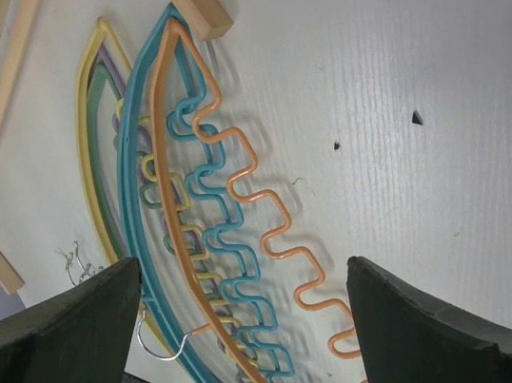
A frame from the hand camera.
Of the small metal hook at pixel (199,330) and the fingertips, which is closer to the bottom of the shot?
The small metal hook at pixel (199,330).
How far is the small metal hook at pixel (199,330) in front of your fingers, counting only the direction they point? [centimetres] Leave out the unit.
7.0
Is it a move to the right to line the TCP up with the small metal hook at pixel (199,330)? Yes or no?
No.
